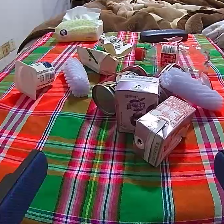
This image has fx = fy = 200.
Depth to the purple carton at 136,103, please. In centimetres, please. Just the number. 24
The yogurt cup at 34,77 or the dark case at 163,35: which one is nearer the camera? yogurt cup
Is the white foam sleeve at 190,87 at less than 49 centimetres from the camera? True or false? True.
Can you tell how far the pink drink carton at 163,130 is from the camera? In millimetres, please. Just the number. 197
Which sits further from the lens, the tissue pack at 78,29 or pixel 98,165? tissue pack at 78,29
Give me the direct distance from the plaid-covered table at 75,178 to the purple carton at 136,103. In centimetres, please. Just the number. 11
